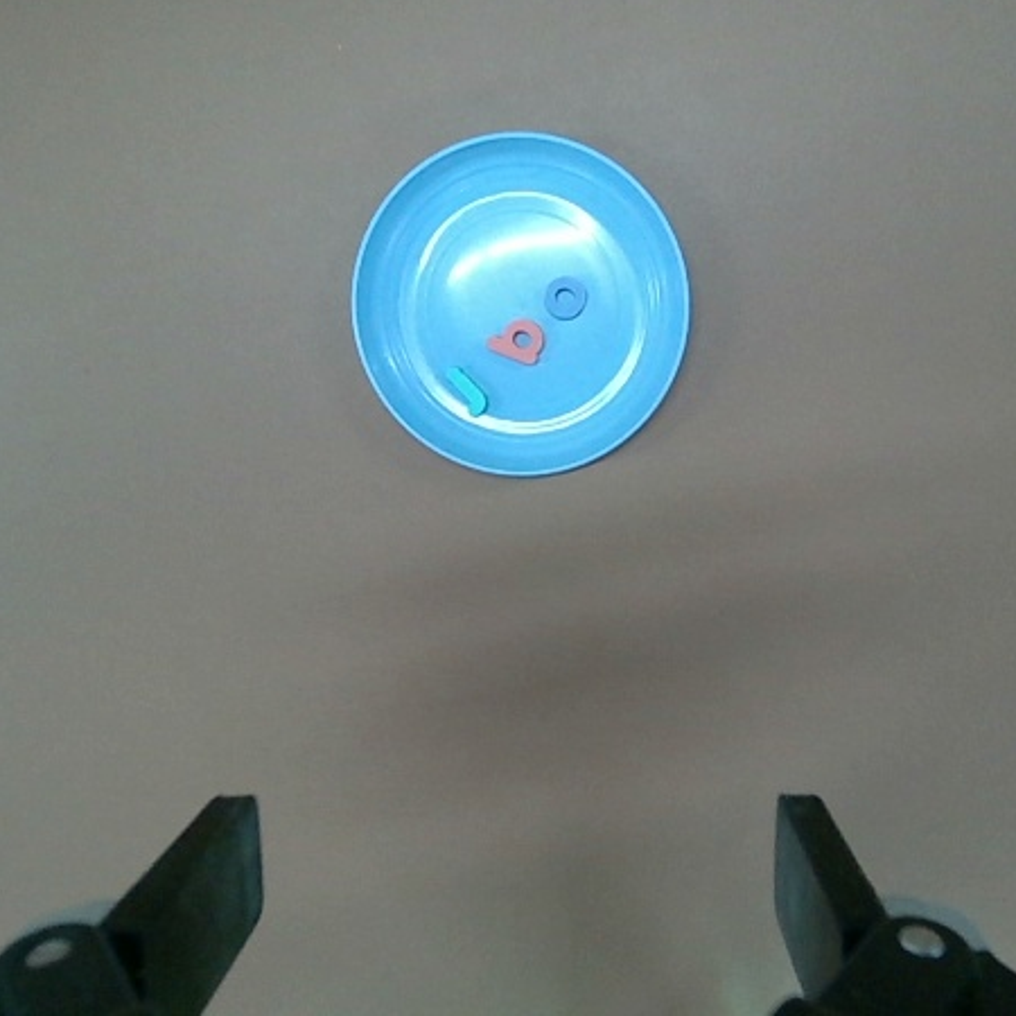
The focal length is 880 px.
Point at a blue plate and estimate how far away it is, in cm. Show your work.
Position in the image: (520, 283)
Endpoints: (400, 184), (639, 424)
Size in the image = √((639 − 400)² + (424 − 184)²) = 339 px
Physical size ≈ 19.6 cm
Distance = focal length × physical size ÷ size in the image = 880 × 19.6 ÷ 339 = 50.9 cm
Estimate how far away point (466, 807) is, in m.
0.588
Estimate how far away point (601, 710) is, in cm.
57.6
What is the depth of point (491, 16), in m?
0.503
